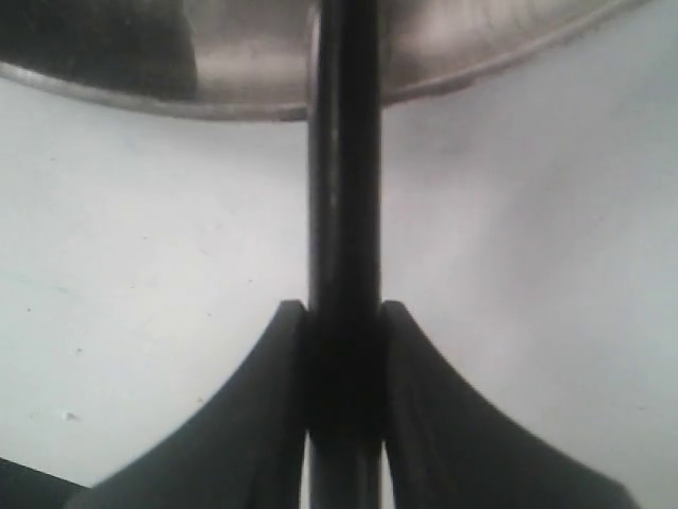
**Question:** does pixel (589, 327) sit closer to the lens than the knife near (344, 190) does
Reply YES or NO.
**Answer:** NO

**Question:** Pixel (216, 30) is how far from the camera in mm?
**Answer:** Its depth is about 108 millimetres.

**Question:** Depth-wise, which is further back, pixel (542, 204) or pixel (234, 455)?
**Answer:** I think pixel (542, 204).

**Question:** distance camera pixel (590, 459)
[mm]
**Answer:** Approximately 194 millimetres.

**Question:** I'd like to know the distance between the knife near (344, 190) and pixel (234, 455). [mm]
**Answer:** My estimate is 57 millimetres.

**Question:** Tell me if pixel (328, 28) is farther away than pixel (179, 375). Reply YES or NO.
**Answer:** NO

